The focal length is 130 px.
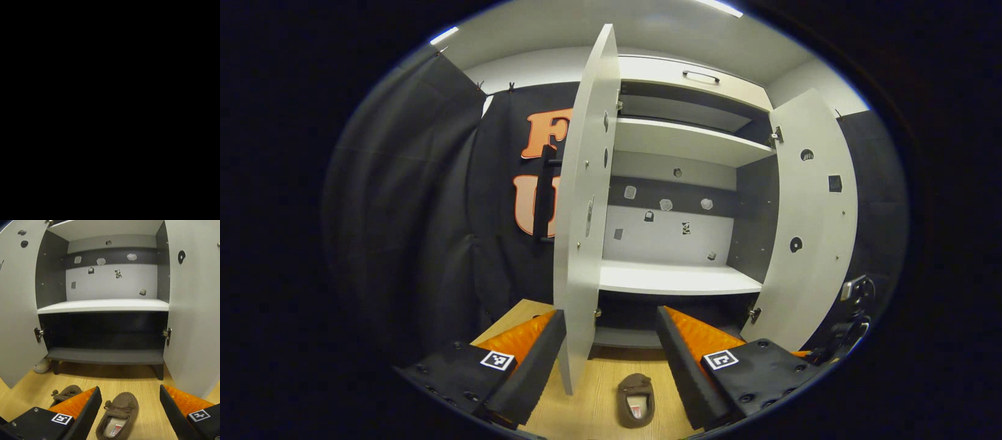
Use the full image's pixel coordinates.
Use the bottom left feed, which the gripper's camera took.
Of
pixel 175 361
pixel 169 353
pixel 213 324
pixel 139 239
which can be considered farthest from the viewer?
pixel 139 239

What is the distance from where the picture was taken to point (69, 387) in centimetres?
37.9

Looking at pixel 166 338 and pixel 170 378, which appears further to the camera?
pixel 170 378

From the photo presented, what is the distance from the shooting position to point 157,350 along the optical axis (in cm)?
44.9

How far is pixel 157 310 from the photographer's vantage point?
1.130ft

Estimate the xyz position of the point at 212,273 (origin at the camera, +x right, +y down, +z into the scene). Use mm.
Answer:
(153, -103, 119)

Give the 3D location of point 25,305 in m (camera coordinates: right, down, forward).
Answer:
(-0.284, -0.089, 0.328)

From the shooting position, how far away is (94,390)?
139 mm

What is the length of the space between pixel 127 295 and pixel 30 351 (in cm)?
53.5

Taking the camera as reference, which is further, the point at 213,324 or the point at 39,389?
the point at 39,389

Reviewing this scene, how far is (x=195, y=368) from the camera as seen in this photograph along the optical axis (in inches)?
7.36

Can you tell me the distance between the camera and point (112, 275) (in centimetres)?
58.6

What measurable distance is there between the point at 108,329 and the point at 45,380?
44.0cm

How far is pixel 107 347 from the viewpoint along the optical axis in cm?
49.8

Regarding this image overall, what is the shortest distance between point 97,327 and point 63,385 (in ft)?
1.236

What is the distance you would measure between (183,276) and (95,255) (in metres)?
0.527

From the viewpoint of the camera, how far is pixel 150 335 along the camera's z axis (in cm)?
59.4
